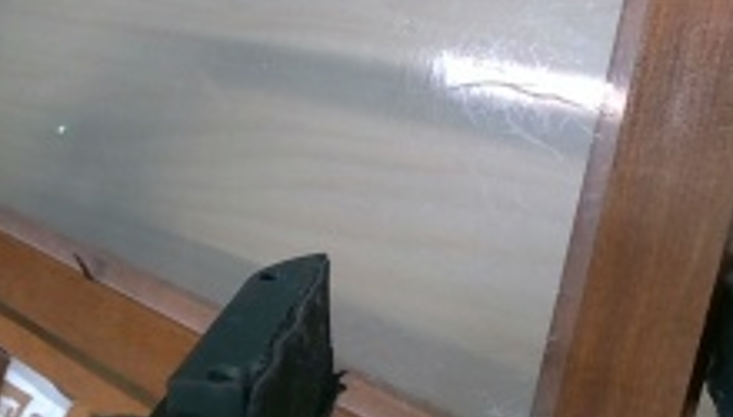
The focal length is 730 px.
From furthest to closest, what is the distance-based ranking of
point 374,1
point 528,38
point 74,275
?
point 374,1
point 528,38
point 74,275

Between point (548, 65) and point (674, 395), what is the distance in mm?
156

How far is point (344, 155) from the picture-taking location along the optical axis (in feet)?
0.799

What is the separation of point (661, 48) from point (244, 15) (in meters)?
0.251

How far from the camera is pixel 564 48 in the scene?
0.219 metres

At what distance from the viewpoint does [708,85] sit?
7.8 cm

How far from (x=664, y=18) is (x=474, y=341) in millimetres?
119

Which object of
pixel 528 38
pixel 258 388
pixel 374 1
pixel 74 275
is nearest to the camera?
pixel 258 388

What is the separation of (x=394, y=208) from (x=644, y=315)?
0.144 metres

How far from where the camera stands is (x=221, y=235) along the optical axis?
0.255 metres

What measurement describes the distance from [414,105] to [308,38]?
65 mm

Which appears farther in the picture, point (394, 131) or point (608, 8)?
point (394, 131)

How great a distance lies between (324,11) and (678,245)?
227mm

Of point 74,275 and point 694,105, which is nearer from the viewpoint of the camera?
point 694,105

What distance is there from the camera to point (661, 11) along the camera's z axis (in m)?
0.082

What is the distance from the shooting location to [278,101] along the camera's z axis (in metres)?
0.274

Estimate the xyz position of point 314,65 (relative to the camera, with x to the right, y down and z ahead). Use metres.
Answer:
(-0.018, -0.052, 0.274)

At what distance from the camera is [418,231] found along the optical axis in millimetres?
213

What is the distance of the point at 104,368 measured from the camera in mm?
179

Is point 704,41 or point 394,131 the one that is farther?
point 394,131

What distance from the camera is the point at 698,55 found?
79 millimetres

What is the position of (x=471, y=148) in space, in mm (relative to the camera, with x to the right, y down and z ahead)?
(32, -18, 218)

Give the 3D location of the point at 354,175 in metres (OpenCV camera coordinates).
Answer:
(-0.003, -0.010, 0.237)
